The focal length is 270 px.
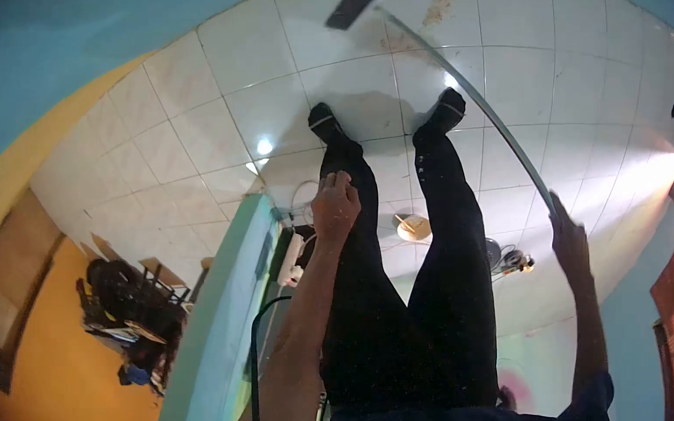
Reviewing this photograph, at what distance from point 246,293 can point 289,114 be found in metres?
0.665

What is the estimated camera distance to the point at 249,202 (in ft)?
3.638

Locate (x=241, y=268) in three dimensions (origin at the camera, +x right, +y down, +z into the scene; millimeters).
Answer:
(-348, 211, 927)

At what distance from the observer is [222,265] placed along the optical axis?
86.0 centimetres

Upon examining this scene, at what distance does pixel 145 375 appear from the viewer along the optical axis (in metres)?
1.702

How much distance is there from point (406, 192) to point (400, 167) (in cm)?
12.3

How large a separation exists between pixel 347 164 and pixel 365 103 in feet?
0.724

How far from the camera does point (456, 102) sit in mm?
762

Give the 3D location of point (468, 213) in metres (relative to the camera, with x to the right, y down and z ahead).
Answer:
(0.303, 0.008, 0.568)

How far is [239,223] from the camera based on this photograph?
3.342ft

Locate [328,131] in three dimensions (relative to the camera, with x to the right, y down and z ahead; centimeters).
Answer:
(-3.0, -26.6, 87.9)

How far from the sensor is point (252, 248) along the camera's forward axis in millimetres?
1016

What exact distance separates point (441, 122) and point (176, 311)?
251.5 centimetres

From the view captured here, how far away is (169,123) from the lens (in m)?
0.923

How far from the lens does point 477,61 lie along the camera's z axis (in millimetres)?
672

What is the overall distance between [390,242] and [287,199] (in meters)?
0.488

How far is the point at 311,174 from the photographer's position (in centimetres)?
105.3

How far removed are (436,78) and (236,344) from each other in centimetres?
108.9
